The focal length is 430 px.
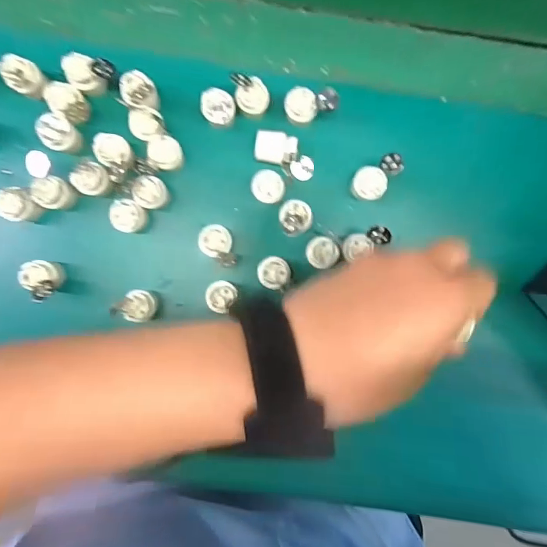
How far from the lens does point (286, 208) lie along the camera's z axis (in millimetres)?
288

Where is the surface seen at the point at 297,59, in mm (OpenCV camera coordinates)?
(17, -155, 309)

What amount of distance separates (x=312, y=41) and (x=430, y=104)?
98mm

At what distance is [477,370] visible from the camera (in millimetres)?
333

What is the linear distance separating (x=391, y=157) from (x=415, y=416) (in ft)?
0.683

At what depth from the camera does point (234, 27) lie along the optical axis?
306 mm

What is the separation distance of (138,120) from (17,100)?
11.3cm

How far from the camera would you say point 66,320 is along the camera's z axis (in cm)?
38.7

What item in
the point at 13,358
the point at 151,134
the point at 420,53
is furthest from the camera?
the point at 420,53

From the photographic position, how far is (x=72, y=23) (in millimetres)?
304

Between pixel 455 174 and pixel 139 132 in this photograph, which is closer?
pixel 139 132

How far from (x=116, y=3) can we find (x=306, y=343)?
282 millimetres

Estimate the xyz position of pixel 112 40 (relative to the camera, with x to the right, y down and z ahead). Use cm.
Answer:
(-11.3, -16.4, 30.2)

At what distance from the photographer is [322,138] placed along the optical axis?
0.326m

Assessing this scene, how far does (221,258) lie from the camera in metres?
0.287

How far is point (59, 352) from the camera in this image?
25.8 centimetres

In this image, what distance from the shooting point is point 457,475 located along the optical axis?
327 mm

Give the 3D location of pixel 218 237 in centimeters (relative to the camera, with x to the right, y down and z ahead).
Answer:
(-3.7, -2.4, 28.7)

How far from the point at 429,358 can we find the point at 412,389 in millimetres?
17

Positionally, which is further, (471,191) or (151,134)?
(471,191)

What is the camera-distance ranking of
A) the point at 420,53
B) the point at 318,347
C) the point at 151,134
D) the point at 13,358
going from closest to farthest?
the point at 318,347, the point at 13,358, the point at 151,134, the point at 420,53

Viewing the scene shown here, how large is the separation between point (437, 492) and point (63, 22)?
1.449 ft

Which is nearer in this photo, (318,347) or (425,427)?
(318,347)
